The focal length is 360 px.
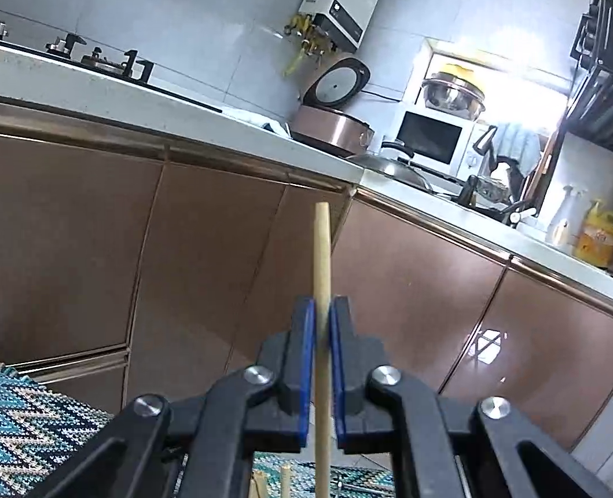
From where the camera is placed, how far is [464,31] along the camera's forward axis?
124.5 centimetres

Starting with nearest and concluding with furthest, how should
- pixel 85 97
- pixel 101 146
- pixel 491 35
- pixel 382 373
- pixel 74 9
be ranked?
pixel 382 373, pixel 85 97, pixel 101 146, pixel 74 9, pixel 491 35

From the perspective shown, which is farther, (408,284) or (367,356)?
(408,284)

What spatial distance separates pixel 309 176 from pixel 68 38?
574 millimetres

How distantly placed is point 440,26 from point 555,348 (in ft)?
4.565

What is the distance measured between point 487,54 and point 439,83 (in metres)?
0.280

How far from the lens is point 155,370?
1.955 ft

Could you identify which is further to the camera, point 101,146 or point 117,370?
point 117,370

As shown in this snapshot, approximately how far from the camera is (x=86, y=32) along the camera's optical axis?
0.643m

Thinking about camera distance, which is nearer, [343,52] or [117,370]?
[117,370]

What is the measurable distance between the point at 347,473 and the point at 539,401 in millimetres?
655

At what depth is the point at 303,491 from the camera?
0.327 meters

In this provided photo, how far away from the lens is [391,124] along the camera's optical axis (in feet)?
4.695

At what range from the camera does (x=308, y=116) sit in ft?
4.294

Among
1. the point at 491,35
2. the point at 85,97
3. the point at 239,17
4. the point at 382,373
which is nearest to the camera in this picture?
the point at 382,373

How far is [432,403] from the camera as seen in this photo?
0.073 m

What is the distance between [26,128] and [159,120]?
0.551ft

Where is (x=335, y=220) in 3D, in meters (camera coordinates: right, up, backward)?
(0.076, 0.075, -0.935)

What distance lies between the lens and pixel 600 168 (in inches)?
39.37

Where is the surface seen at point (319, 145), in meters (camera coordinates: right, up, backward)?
(0.049, 0.388, -1.289)

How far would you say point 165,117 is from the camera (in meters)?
0.388

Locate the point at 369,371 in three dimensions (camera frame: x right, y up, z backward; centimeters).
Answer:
(1.6, -3.2, -8.7)

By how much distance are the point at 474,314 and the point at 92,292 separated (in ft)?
2.643
